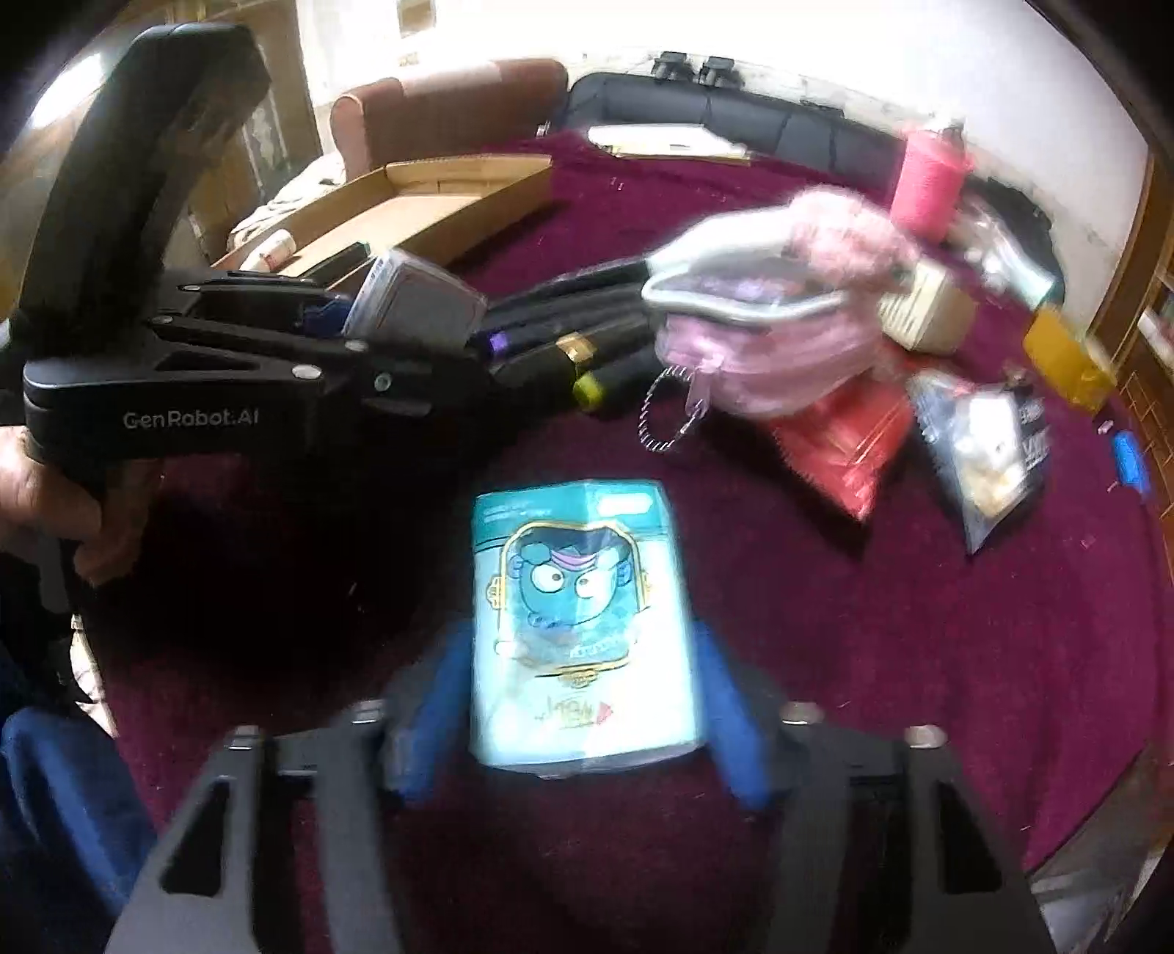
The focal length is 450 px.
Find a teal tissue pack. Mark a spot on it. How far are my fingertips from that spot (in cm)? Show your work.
Where the fingertips would meet: pixel (584, 629), depth ≈ 12.9 cm
Teal tissue pack: pixel (580, 617), depth ≈ 10.7 cm
Forward = object depth - fingertip depth = 10.7 - 12.9 = -2.2 cm
Right of the fingertips ≈ -0.1 cm
Down from the fingertips ≈ -0.9 cm
Distance = √(forward² + right² + down²) = √((-2.2)² + (-0.1)² + (-0.9)²) = 2.4 cm
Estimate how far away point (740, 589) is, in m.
0.13
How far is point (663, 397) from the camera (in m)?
0.18
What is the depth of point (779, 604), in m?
0.13
